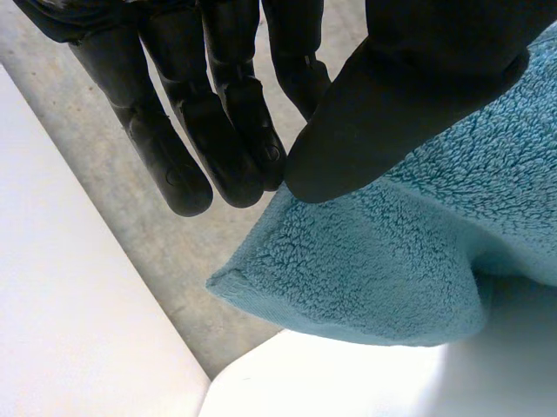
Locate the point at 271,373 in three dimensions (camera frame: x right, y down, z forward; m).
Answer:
(-0.012, 0.244, 0.509)

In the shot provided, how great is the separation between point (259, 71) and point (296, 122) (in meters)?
0.11

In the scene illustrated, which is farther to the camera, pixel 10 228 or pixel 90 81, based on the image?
pixel 90 81

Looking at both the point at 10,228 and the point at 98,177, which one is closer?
the point at 10,228

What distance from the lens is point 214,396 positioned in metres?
0.54

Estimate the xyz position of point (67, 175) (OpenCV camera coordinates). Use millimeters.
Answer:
(-364, -63, 582)

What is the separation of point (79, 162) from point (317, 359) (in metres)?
0.52

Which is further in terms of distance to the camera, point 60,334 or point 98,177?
point 98,177

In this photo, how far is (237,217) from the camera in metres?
0.62

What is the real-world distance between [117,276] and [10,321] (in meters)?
0.20

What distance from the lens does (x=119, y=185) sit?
2.029ft

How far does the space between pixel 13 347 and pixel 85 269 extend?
0.541ft

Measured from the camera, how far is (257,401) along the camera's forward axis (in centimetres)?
46.0

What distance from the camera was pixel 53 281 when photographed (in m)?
0.42

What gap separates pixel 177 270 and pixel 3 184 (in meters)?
0.29

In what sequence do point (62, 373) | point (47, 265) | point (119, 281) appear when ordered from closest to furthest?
point (62, 373) → point (47, 265) → point (119, 281)

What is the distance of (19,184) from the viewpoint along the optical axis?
46.5 centimetres

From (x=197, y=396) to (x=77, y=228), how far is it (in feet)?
1.08

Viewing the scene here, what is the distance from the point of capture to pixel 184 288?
63.0 cm

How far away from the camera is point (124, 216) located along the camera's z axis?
0.62m

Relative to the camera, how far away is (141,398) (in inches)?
17.25

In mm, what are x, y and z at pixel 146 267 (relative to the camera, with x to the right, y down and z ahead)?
(-243, 103, 625)

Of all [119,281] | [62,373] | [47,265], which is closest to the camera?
[62,373]
